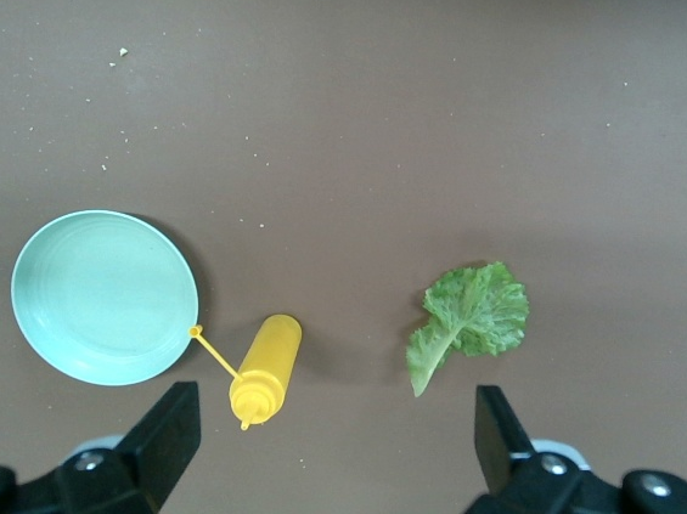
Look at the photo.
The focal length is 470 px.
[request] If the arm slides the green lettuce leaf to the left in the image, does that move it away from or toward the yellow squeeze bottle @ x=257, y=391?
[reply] toward
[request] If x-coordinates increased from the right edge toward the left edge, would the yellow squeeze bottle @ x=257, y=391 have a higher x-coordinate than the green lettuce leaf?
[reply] yes
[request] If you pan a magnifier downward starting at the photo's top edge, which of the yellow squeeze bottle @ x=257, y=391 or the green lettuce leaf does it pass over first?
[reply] the green lettuce leaf
